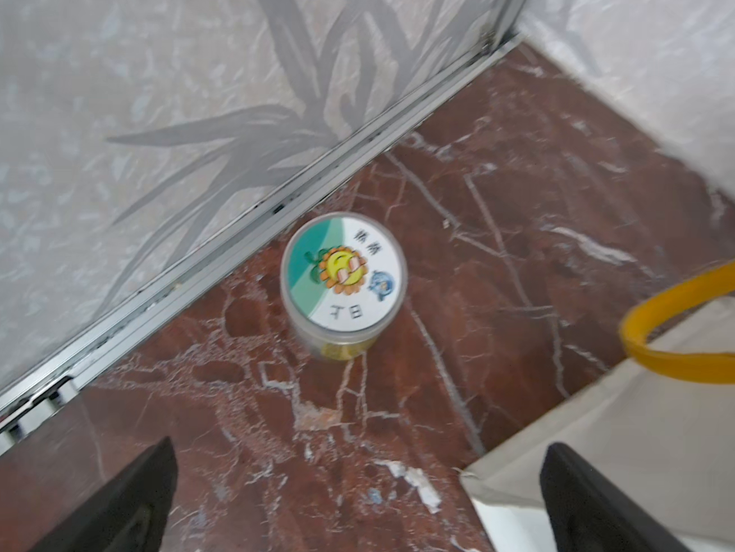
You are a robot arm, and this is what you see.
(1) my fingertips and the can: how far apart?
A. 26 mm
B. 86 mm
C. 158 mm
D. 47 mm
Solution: C.
